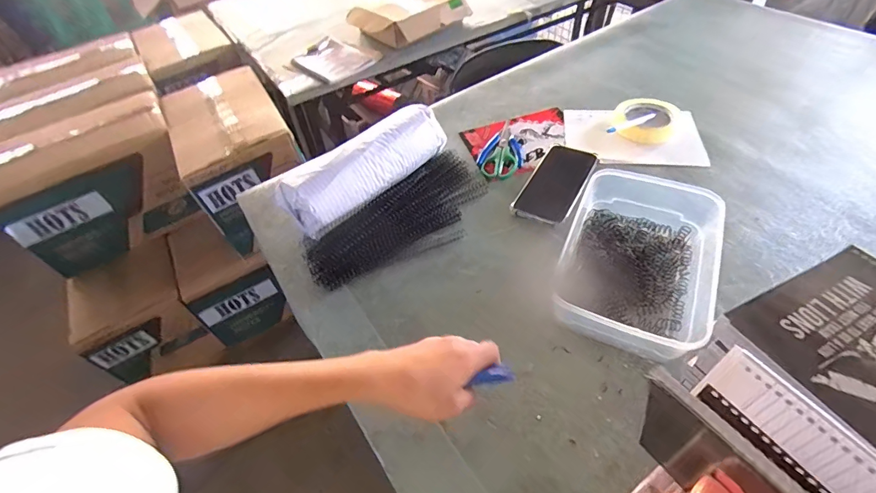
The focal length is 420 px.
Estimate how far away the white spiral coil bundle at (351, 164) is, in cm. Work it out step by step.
Edge pixels: (286, 211), (433, 111)
Physical size ≈ 25.7 cm
Size in the image = √((433 - 286)² + (211 - 111)²) = 178 px
Depth = focal length × physical size / size in the image = 420 × 25.7 / 178 = 60.6 cm
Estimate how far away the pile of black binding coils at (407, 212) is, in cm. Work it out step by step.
Edge pixels: (316, 285), (478, 175)
Physical size ≈ 27.9 cm
Size in the image = √((478 - 316)² + (285 - 175)²) = 196 px
Depth = focal length × physical size / size in the image = 420 × 27.9 / 196 = 59.8 cm
